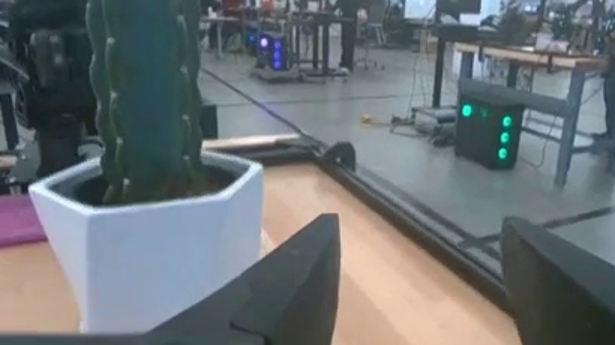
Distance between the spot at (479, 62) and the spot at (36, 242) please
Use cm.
353.8
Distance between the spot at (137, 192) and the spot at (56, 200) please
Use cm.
4.3
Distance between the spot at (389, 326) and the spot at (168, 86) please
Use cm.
25.0
